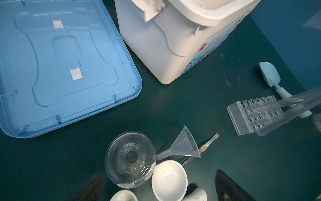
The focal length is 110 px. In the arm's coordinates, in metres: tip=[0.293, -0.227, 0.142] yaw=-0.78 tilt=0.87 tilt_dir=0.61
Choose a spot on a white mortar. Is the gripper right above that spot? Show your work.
White mortar: pixel (169, 179)
Where the gripper would land: (145, 166)
Gap right in the image: about 0.047 m
Gap up in the image: about -0.023 m
Image right, in the arm's axes = (cos(yaw), sin(yaw)) = (cos(-0.78), sin(-0.78)) = (0.711, -0.703)
Image up, in the arm's axes = (-sin(yaw), cos(yaw)) = (0.703, 0.711)
Move = gap right * image right + gap up * image up = 0.047 * (0.711, -0.703) + (-0.023) * (0.703, 0.711) = (0.017, -0.049) m
Goal = tip + move = (0.293, -0.227) + (0.017, -0.049) = (0.310, -0.276) m
Length of the move = sqrt(0.017^2 + (-0.049)^2) = 0.052 m
Lined up (within 0.02 m)? 0.052 >= 0.02, so no
